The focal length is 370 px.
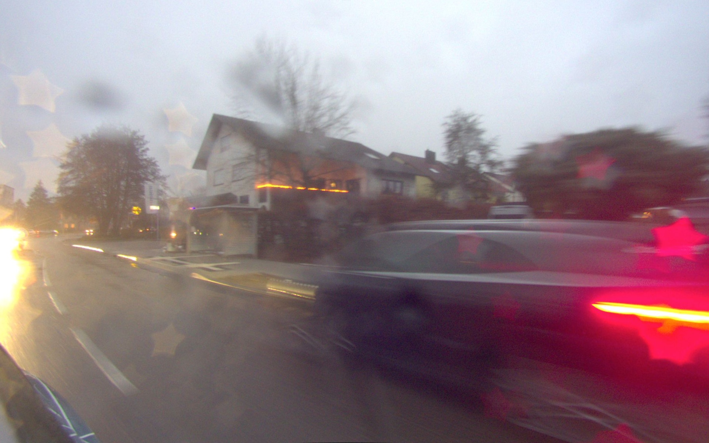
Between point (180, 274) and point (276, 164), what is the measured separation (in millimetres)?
17047

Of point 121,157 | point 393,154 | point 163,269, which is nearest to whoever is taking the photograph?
point 163,269

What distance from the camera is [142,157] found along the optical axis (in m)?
53.4

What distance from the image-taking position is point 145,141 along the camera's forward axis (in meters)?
54.5

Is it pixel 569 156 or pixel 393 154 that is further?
pixel 393 154

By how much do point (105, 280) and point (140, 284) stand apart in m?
1.79

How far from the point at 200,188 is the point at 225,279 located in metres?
50.4

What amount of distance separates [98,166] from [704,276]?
57665mm

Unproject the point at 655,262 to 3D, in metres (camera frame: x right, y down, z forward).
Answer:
(2.06, 0.28, 2.48)

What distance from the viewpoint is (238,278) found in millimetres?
11056

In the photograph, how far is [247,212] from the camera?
20.3m

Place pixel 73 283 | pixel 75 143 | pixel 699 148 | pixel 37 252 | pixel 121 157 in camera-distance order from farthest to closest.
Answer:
pixel 75 143 → pixel 121 157 → pixel 37 252 → pixel 73 283 → pixel 699 148

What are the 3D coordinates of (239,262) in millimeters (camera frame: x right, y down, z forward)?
(-4573, 1724, 15454)

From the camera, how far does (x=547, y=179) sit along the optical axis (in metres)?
9.46

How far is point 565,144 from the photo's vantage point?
9.74 m

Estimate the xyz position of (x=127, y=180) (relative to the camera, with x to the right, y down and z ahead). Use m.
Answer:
(-29.55, -5.17, 49.23)

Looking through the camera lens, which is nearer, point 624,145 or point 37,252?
point 624,145

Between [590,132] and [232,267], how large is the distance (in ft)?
41.4

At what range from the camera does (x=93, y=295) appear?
8.31 m

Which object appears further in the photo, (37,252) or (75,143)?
(75,143)

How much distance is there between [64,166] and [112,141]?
1335 cm

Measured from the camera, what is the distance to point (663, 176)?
888 centimetres

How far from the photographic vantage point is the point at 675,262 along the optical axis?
223 cm
